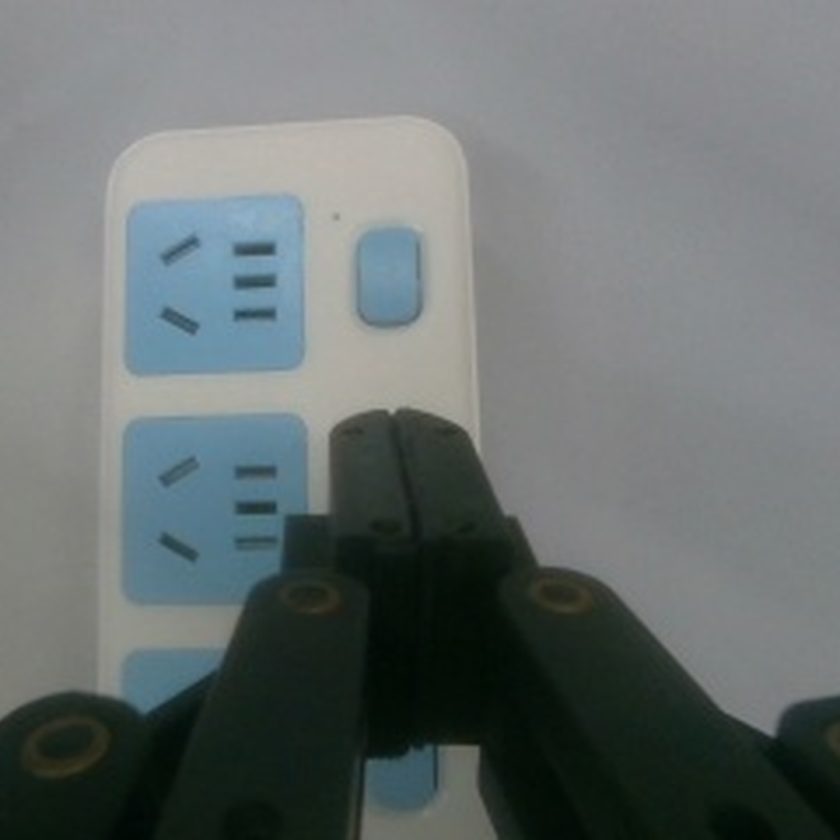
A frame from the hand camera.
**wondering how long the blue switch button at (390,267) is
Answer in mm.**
18 millimeters

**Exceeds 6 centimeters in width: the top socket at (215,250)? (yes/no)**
No

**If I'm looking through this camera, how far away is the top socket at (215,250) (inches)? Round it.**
6 inches

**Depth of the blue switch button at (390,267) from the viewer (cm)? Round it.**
14 centimeters

